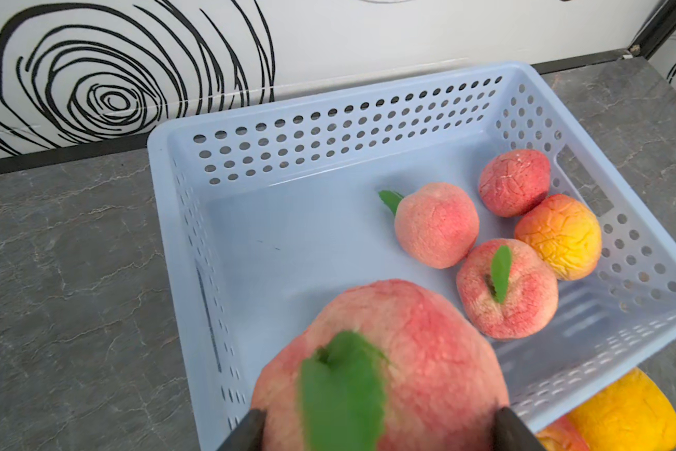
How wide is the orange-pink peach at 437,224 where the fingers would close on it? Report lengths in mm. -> 64
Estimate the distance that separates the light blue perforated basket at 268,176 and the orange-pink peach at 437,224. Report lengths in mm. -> 158
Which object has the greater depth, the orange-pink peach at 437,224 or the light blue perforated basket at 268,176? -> light blue perforated basket
